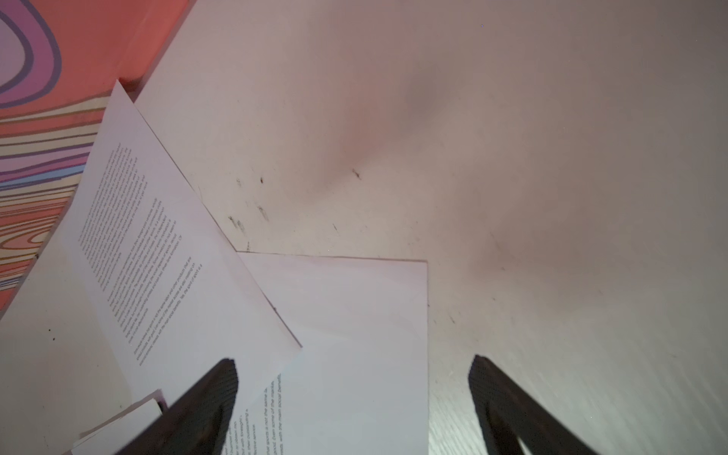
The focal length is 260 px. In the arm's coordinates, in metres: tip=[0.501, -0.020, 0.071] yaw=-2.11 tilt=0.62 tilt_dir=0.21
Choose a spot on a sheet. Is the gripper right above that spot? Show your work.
Sheet: pixel (185, 311)
Spot straight below the gripper: (390, 318)
Offset right in the picture: about -0.182 m
Offset up in the picture: about -0.021 m, after correcting for the viewing angle (in raw pixels, the point is above the landing spot)
Picture right, in the arm's axes = (cos(yaw), sin(yaw)) = (cos(-2.11), sin(-2.11)) = (-0.513, -0.858)
Picture up, in the arm's axes = (-sin(yaw), cos(yaw)) = (0.858, -0.513)
Move = offset right * picture right + offset up * picture up = -0.182 * (-0.513, -0.858) + (-0.021) * (0.858, -0.513) = (0.075, 0.167) m
Target = tip + move = (0.501, -0.020) + (0.075, 0.167) = (0.576, 0.147) m
Distance to move = sqrt(0.075^2 + 0.167^2) = 0.183 m
Lined up (within 0.02 m)? 0.183 >= 0.02, so no
